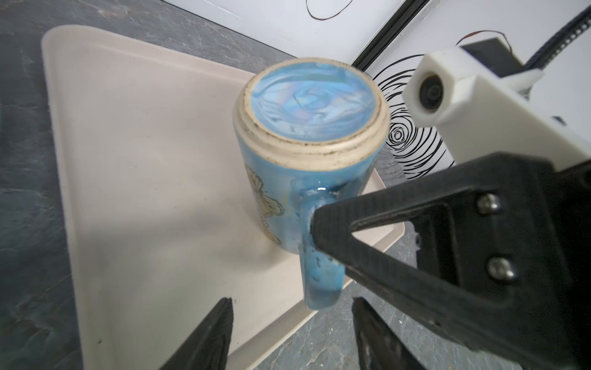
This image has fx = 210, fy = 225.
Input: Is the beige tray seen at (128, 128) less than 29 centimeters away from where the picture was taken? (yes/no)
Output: Yes.
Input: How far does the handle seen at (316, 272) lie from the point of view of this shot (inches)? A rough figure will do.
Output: Around 3 inches.
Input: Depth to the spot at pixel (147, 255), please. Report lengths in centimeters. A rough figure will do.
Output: Around 13 centimeters.
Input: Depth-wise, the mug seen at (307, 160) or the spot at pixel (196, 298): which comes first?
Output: The mug seen at (307, 160).
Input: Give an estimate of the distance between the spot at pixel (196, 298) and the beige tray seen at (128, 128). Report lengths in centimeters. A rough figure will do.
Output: Around 13 centimeters.
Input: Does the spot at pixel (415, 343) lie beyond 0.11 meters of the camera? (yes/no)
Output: Yes.
